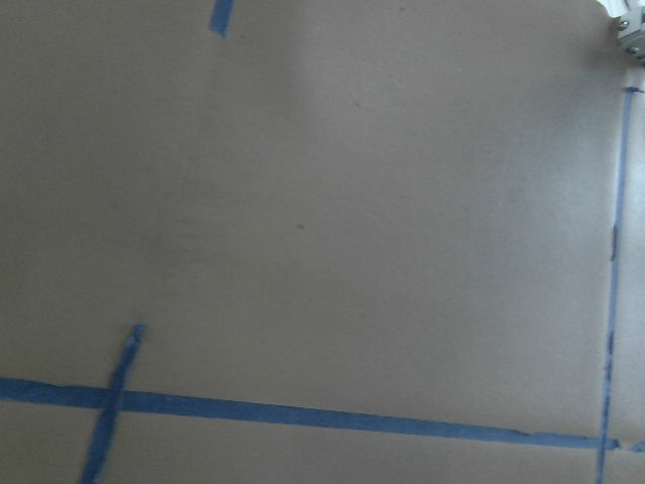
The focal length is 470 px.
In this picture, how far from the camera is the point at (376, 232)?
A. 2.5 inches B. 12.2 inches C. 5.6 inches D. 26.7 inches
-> B. 12.2 inches
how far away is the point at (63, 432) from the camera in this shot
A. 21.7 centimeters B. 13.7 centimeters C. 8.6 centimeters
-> A. 21.7 centimeters
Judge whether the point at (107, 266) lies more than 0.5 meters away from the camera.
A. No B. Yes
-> A. No
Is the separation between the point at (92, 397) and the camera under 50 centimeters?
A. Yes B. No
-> A. Yes
